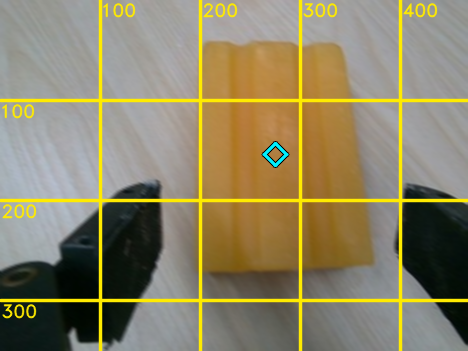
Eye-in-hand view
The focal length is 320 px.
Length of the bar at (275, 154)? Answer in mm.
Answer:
About 106 mm, I think.
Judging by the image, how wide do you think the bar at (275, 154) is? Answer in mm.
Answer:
Around 71 mm across.
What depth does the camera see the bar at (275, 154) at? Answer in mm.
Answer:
The bar at (275, 154) sits about 139 mm away.
